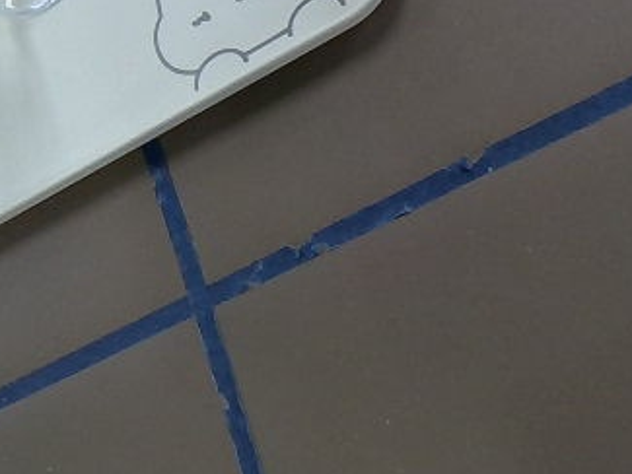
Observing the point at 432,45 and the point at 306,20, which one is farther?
the point at 306,20

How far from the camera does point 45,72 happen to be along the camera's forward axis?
1.467 ft

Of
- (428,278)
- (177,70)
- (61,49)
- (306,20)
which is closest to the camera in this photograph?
(428,278)

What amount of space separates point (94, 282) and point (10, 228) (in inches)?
2.30

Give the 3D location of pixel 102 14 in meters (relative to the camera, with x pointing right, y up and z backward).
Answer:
(-0.100, 0.105, -0.436)

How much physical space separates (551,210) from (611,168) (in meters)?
0.027

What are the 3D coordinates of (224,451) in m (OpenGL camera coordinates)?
(-0.037, -0.089, -0.378)

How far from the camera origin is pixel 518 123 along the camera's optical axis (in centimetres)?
33.8

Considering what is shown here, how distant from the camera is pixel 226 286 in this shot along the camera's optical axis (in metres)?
0.388

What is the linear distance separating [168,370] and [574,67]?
0.211 metres

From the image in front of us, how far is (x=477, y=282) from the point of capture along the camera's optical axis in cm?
33.7

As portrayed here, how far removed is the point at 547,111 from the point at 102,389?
22.8 centimetres

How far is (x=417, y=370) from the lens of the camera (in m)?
0.344

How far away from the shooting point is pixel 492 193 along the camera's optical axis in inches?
13.35

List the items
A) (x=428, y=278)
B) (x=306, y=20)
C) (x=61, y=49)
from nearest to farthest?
(x=428, y=278) → (x=306, y=20) → (x=61, y=49)

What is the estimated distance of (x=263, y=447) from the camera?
0.370 m

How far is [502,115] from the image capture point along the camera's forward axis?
342mm

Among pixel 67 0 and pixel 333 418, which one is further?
pixel 67 0

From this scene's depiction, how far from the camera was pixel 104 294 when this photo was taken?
416 mm

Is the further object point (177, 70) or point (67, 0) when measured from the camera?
point (67, 0)

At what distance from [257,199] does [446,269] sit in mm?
91

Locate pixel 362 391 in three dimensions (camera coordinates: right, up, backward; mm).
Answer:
(18, -61, -353)

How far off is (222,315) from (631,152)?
0.180 meters
